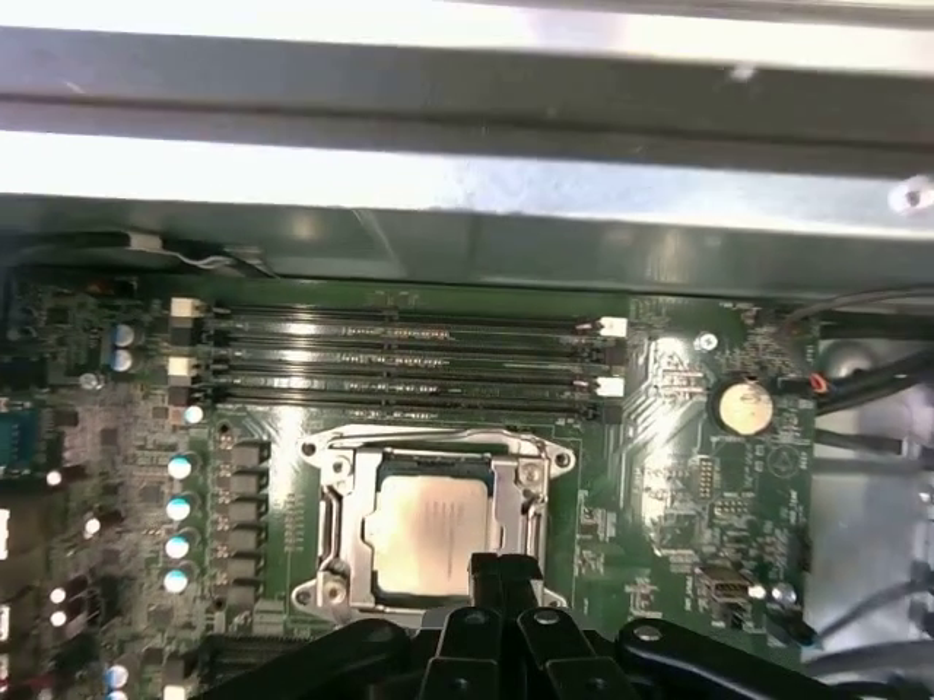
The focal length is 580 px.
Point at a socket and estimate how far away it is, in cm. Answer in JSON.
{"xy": [337, 490], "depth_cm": 21.6}
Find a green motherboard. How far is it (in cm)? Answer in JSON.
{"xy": [686, 481], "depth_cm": 22.1}
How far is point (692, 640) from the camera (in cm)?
10.5
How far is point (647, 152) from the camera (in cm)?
6.7
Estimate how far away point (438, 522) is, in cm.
21.1
